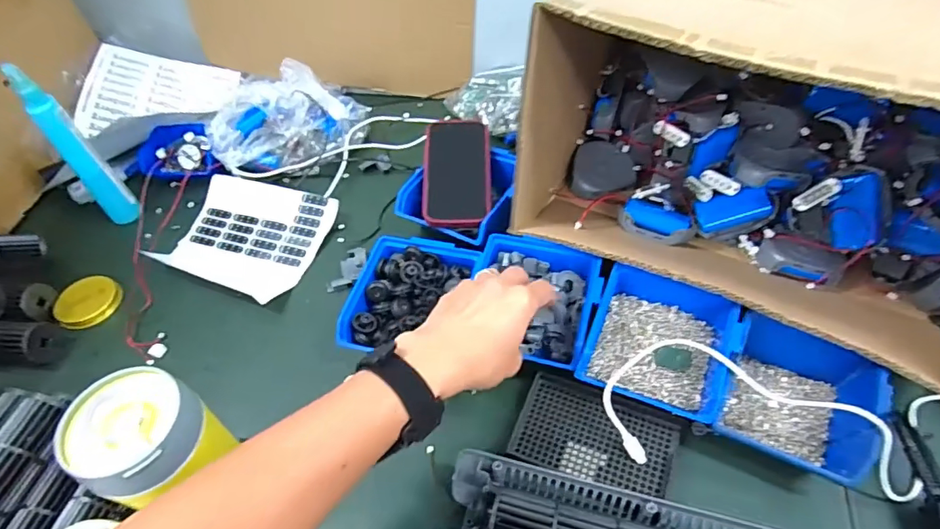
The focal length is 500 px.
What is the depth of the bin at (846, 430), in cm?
43.2
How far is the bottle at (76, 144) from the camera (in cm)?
61.3
